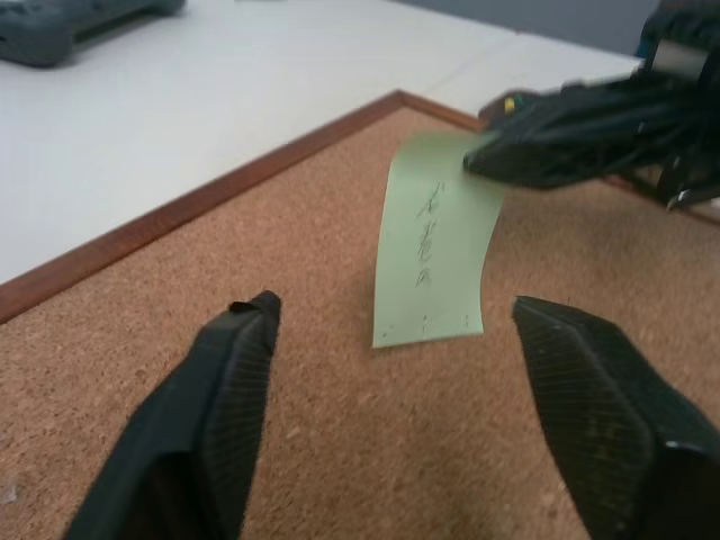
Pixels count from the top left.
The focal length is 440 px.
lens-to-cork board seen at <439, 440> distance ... 13.8 centimetres
